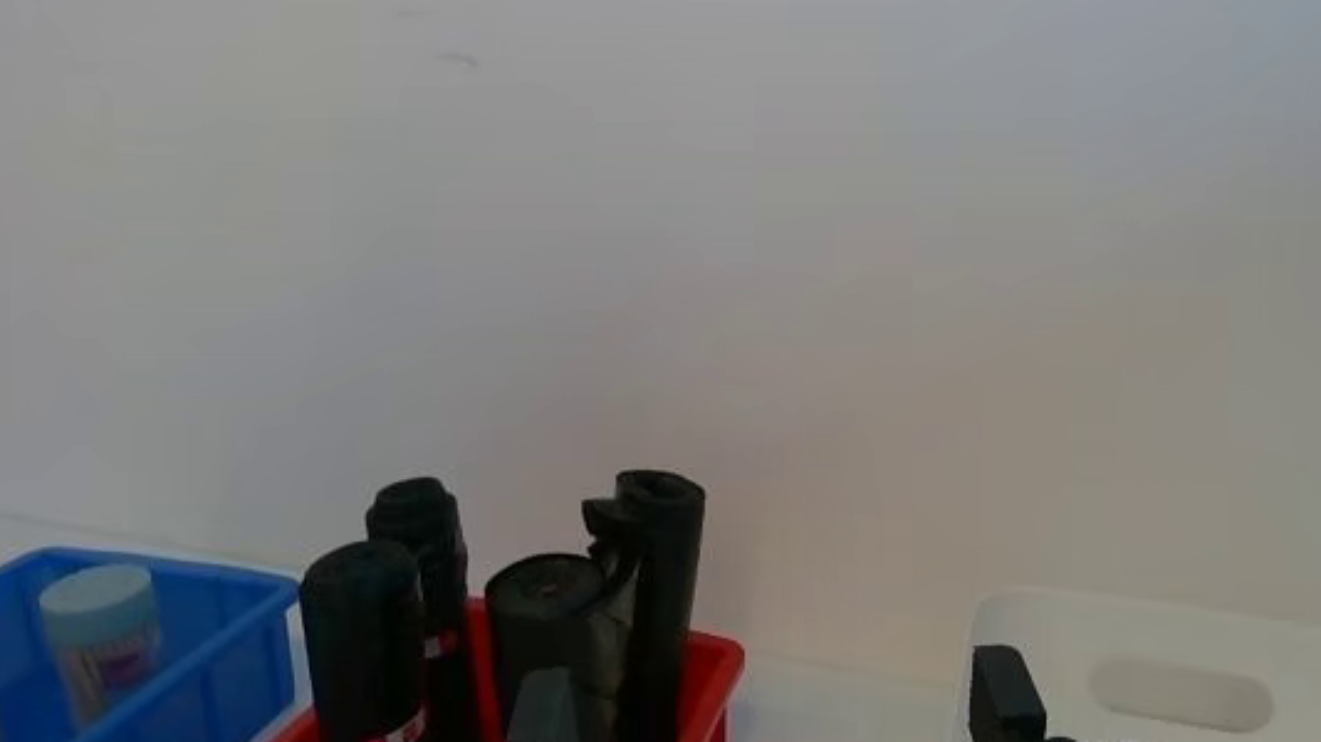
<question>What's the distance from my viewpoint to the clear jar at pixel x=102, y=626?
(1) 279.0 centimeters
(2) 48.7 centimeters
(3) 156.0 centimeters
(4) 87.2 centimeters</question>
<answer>(2) 48.7 centimeters</answer>
